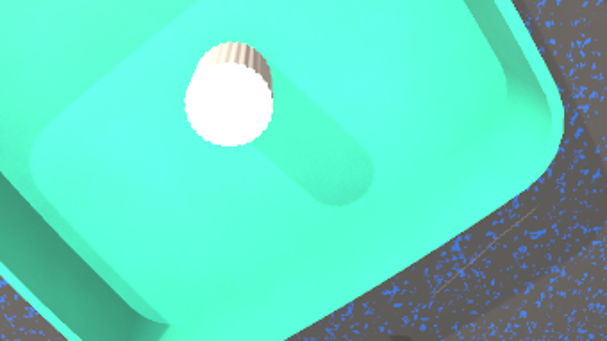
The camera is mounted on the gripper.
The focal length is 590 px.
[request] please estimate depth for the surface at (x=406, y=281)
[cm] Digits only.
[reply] 21.6
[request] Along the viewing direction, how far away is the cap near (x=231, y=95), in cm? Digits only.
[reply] 15.2
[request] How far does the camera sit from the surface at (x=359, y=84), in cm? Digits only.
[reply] 18.1
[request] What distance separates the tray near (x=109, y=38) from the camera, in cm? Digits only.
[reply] 16.9
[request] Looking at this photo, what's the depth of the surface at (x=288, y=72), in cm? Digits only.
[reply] 17.8
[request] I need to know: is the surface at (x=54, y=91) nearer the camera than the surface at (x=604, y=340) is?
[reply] yep
